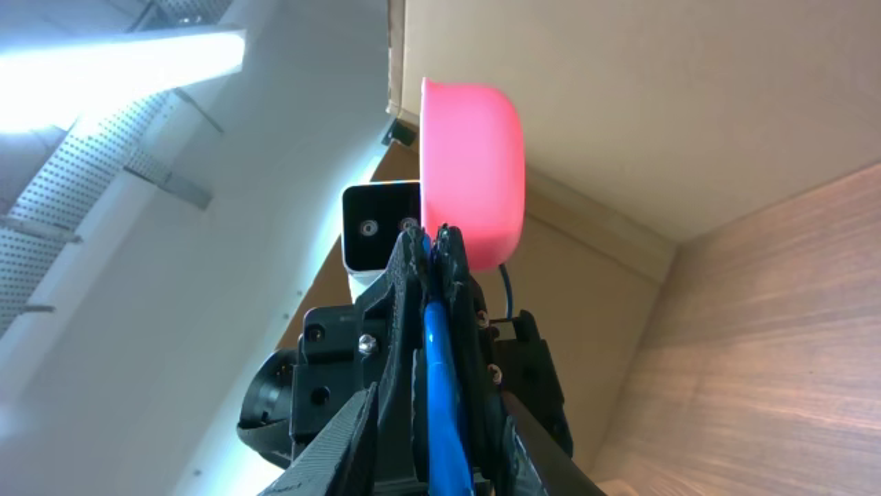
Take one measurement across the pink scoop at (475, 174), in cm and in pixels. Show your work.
Actual size ≈ 3.4 cm
Opposite edges: (420, 174), (523, 174)
Size in the image = 523 - 420 = 103 px
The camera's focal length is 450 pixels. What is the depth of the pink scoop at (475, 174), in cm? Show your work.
Depth = focal length * actual size / size in the image = 450 * 3.4 / 103 = 14.9 cm
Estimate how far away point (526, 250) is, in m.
1.070
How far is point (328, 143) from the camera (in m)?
2.610
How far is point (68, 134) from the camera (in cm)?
184.1
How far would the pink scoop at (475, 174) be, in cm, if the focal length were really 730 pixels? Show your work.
Depth = focal length * actual size / size in the image = 730 * 3.4 / 103 = 24.1 cm
